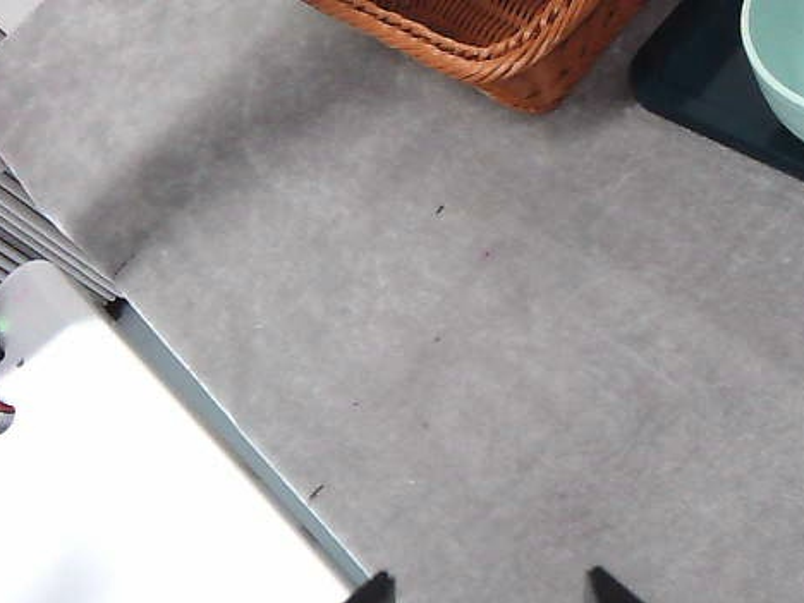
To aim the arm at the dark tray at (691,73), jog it 0.098 m right and 0.088 m up.
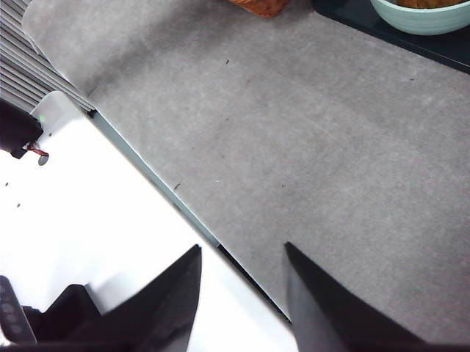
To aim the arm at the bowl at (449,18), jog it 0.156 m right and 0.092 m up.
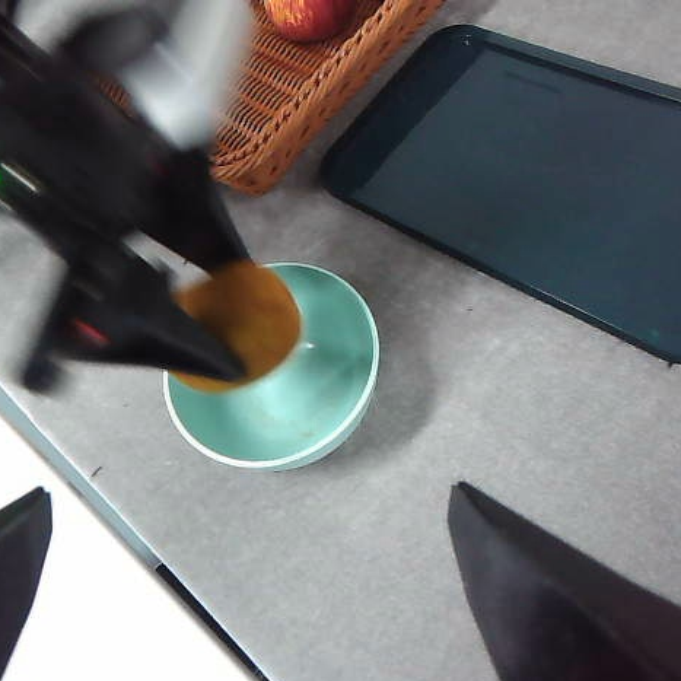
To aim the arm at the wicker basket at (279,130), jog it 0.017 m right and 0.050 m up.
